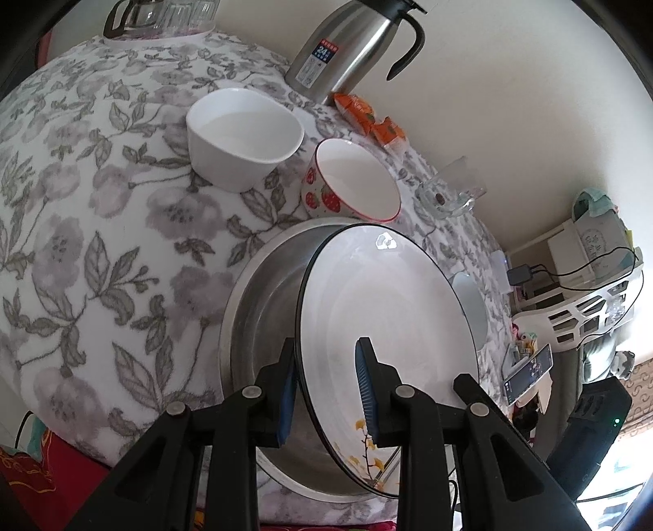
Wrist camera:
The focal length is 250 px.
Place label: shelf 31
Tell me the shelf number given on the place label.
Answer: The label gives shelf 31.
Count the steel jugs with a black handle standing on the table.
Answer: There is one steel jug.
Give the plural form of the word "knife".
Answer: Knives
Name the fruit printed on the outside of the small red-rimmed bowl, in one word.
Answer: Strawberry
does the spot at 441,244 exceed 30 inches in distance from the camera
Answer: no
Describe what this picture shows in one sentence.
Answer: A robot gripper holds a white plate by a metal basin on a table with a floral cloth, with bowls, a steel jug and glassware nearby.
